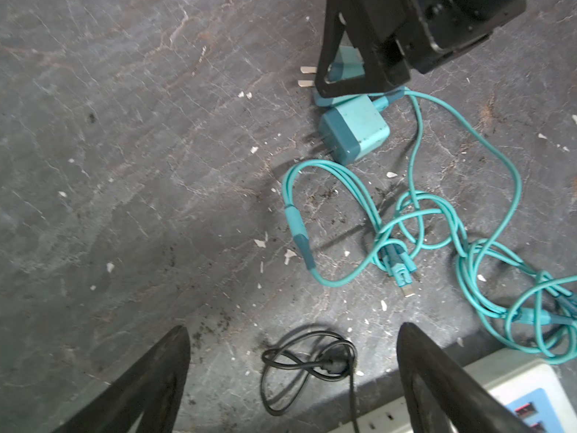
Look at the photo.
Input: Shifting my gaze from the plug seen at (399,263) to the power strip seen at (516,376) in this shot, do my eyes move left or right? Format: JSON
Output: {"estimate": "right"}
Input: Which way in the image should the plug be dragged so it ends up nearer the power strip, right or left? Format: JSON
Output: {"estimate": "right"}
